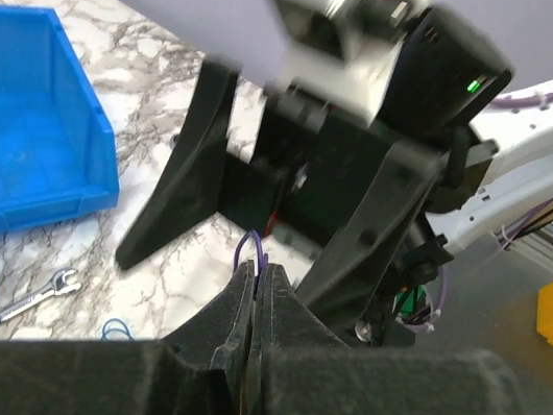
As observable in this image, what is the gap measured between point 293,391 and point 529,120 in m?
0.36

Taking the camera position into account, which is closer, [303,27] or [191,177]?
[303,27]

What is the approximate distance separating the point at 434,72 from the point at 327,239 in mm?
114

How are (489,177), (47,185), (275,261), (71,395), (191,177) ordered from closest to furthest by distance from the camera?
(71,395) < (191,177) < (489,177) < (47,185) < (275,261)

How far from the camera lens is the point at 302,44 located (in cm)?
21.1

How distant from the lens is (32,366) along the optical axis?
0.106 ft

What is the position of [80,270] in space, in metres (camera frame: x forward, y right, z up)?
(0.438, -0.211, -0.068)

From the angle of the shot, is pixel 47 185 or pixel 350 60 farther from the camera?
pixel 47 185

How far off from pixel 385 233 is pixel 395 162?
0.03 metres

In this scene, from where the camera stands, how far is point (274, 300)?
0.10 m

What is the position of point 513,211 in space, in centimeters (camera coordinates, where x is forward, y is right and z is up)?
(43.6, 25.6, -0.4)

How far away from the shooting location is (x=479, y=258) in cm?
73.2

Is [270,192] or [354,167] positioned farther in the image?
[270,192]

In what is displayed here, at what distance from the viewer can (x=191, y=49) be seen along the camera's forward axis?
75.5 cm

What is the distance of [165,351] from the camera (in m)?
0.04

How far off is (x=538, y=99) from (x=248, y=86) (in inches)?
20.67

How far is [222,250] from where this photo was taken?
20.74 inches

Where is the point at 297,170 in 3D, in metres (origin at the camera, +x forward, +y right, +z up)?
(0.237, 0.012, 0.021)

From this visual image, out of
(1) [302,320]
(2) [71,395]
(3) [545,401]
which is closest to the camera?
(2) [71,395]

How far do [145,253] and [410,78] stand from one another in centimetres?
18.4

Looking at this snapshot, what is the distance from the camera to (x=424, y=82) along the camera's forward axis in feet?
0.79

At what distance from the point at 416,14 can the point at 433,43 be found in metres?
0.05

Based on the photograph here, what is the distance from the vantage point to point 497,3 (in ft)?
1.91
